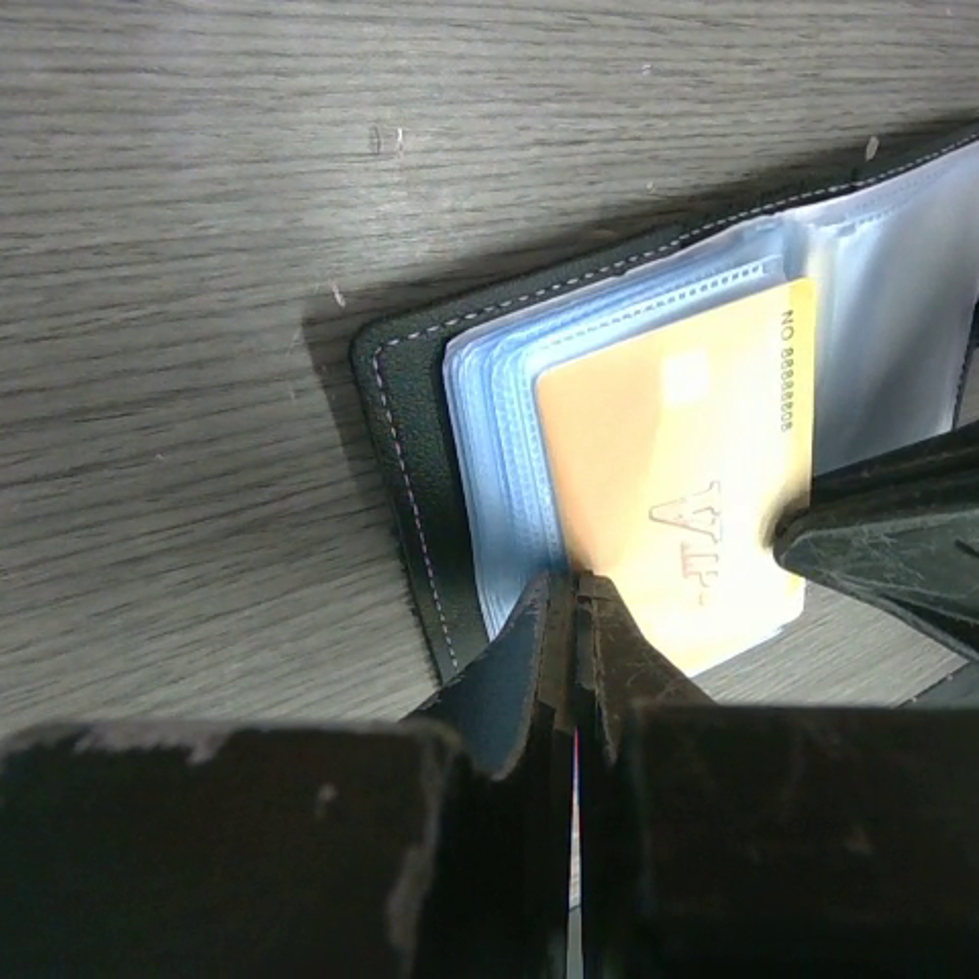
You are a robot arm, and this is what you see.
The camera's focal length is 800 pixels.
Is the card holder seen at (398,351) left of the claw? (Y/N) -> Y
From the camera's perspective, does the hand sit right or left of the tan card? -> left
After the gripper moves 3.3 centimeters in its pointing direction, are the fingertips short of the point level with the tan card? (Y/N) -> N
